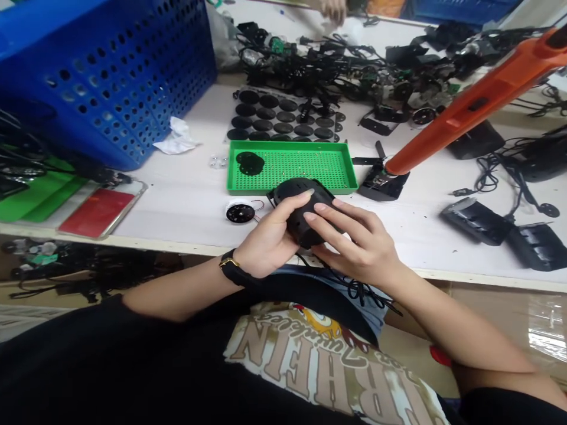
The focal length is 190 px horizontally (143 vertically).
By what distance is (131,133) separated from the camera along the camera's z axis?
0.33 m

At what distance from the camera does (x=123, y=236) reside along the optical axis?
0.33m

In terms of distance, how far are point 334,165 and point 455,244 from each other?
0.32 meters

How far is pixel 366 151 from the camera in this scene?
0.45m

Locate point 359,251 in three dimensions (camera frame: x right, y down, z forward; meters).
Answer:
(0.074, 0.050, 0.182)

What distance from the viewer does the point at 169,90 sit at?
361 millimetres

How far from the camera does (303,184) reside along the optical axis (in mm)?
248

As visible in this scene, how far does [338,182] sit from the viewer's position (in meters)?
0.39

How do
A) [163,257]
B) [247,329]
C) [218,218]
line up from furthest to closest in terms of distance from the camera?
[163,257]
[218,218]
[247,329]

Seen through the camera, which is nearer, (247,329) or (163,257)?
(247,329)

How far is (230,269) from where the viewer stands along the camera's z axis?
206 mm

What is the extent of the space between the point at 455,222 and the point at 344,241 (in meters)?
0.33

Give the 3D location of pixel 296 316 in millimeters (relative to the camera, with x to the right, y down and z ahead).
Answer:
(15, 163, 223)

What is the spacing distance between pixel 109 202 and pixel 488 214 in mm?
751

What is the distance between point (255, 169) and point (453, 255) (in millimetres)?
442

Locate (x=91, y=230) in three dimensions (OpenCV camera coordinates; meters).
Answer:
(-0.364, 0.045, 0.376)

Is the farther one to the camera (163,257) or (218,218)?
(163,257)

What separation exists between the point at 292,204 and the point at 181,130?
33.9 centimetres

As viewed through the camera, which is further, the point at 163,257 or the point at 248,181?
the point at 163,257

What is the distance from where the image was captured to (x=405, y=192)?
0.40m

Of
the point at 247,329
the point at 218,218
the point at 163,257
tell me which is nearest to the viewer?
the point at 247,329

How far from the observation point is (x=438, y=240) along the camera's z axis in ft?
1.18

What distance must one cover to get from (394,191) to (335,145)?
18.4cm
